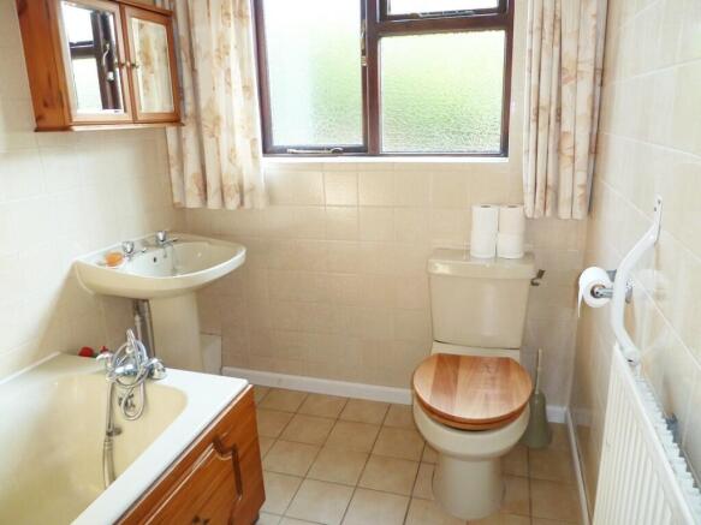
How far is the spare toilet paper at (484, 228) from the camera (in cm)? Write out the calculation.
Edge pixels: (485, 204), (482, 259)
Physical size: about 21.5 cm
Apparent size = sqrt((485 - 482)^2 + (259 - 204)^2) = 55 px
Focal length: about 510 px
Distance from the camera = focal length * physical size / apparent size = 510 * 21.5 / 55 = 199.4 cm
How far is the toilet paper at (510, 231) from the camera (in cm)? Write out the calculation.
Edge pixels: (511, 205), (510, 259)
Physical size: about 20.5 cm
Apparent size = sqrt((511 - 510)^2 + (259 - 205)^2) = 54 px
Distance from the camera = focal length * physical size / apparent size = 510 * 20.5 / 54 = 193.6 cm
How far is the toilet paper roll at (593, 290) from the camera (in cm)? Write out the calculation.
Edge pixels: (595, 265), (595, 308)
Physical size: about 12.0 cm
Apparent size = 308 - 265 = 43 px
Distance from the camera = focal length * physical size / apparent size = 510 * 12.0 / 43 = 142.3 cm
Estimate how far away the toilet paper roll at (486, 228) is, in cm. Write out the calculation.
Edge pixels: (485, 204), (482, 259)
Physical size: about 21.5 cm
Apparent size = sqrt((485 - 482)^2 + (259 - 204)^2) = 55 px
Distance from the camera = focal length * physical size / apparent size = 510 * 21.5 / 55 = 199.4 cm
